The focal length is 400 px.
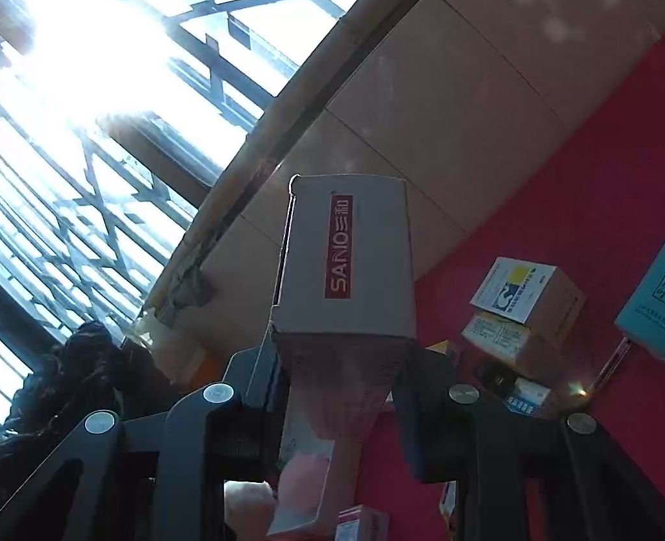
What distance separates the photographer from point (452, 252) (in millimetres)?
523

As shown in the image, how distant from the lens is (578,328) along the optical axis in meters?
0.265

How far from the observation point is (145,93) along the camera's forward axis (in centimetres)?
64.5

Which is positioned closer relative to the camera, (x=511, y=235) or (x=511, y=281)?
(x=511, y=281)

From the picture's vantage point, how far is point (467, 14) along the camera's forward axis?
1.199ft

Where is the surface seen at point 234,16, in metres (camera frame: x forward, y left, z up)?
(0.604, 0.184, 0.458)

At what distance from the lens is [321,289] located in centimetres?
7.7

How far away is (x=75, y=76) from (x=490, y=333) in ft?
2.793

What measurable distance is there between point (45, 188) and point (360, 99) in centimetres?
89.1

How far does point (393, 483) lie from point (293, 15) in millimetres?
708

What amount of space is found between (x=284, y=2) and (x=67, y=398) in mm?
838

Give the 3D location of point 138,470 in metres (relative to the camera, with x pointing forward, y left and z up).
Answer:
(0.067, 0.039, -0.042)

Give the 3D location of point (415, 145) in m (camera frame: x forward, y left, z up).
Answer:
(0.462, -0.102, 0.151)

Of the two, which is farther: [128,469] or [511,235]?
[511,235]

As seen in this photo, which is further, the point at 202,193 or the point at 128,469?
the point at 202,193

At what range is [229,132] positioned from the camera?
66.5 cm

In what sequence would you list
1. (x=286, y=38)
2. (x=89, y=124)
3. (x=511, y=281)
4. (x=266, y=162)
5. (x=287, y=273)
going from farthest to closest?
1. (x=89, y=124)
2. (x=286, y=38)
3. (x=266, y=162)
4. (x=511, y=281)
5. (x=287, y=273)

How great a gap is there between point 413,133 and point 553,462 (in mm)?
444

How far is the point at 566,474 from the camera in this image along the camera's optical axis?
0.190ft

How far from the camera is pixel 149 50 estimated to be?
59.3 centimetres

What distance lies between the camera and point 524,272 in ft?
0.949

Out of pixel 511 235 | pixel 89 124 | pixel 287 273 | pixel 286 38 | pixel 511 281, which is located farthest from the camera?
pixel 89 124

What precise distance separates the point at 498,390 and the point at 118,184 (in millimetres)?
857
